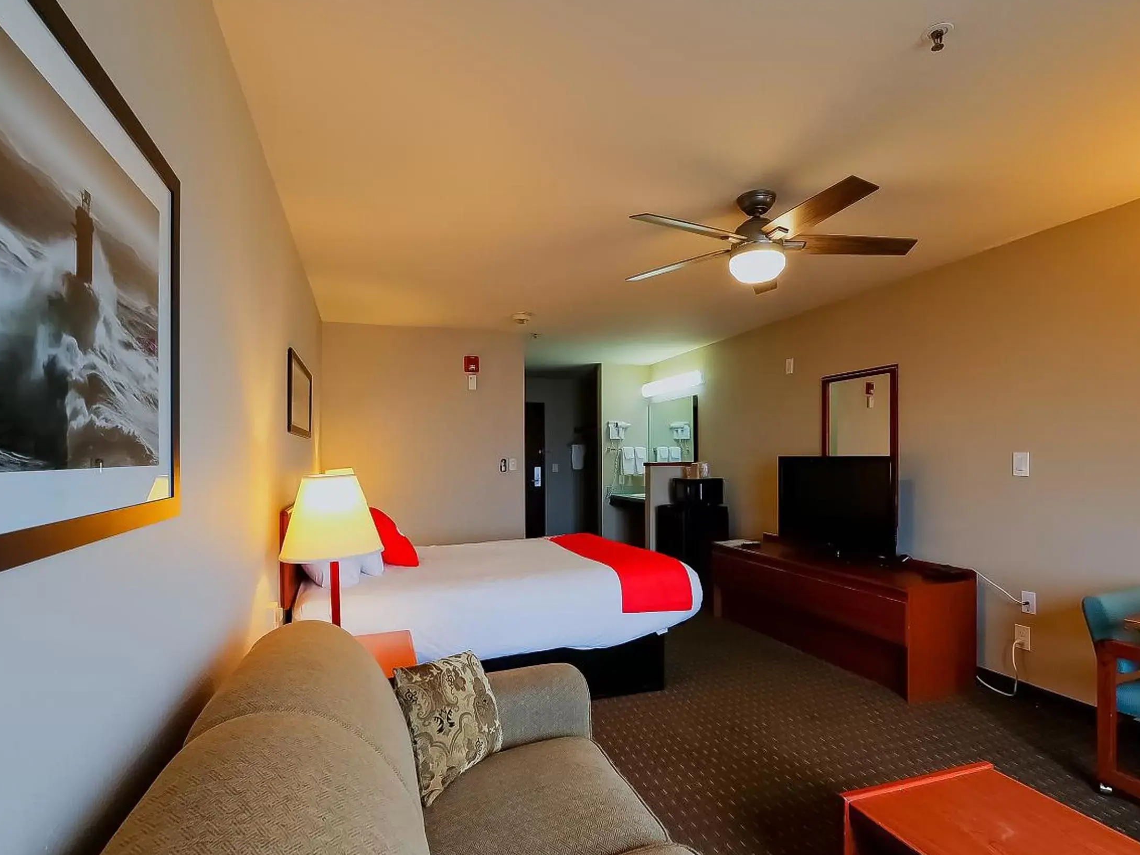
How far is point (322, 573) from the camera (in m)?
2.51
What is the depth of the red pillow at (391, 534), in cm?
302.3
